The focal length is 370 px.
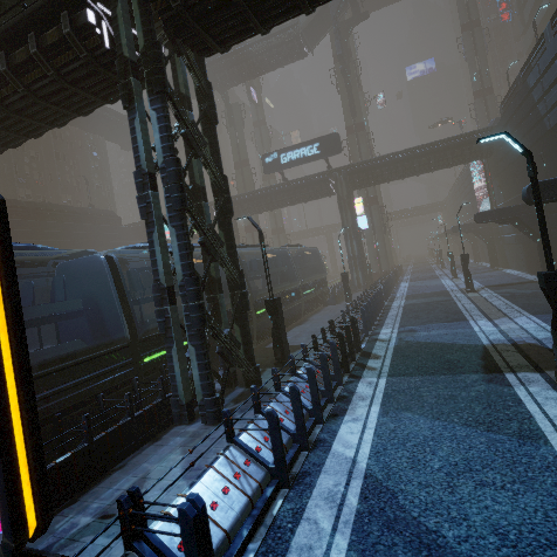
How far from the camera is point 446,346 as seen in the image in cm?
1326

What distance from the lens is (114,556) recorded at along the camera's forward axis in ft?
16.9

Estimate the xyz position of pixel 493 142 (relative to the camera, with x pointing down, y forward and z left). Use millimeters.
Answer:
(-11432, 32505, -17734)

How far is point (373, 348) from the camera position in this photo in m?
14.6

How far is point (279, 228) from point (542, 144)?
135ft

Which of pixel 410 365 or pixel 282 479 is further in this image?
pixel 410 365

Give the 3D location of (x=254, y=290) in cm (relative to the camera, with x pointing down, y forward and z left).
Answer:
(74, 2336, 159)

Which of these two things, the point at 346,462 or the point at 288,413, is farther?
the point at 288,413

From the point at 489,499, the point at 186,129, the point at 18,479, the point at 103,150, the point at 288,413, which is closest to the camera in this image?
the point at 18,479

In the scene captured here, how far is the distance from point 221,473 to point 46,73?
1187 centimetres

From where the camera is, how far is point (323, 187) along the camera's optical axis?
37.3 metres

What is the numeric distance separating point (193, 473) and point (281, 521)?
7.62 ft

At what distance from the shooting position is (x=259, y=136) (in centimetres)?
6083

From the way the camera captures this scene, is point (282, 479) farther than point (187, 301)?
No

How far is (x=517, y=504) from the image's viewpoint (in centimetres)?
526

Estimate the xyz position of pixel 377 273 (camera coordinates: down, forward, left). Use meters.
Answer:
(-0.71, 46.05, -11.62)

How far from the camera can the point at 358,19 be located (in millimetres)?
43624

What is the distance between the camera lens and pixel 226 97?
49.6 metres

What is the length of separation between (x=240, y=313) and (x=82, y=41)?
882cm

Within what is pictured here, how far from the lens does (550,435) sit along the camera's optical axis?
22.4 feet

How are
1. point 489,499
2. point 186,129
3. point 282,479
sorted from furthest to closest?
point 186,129 → point 282,479 → point 489,499

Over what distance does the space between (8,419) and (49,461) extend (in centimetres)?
553

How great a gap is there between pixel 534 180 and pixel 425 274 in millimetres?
39481
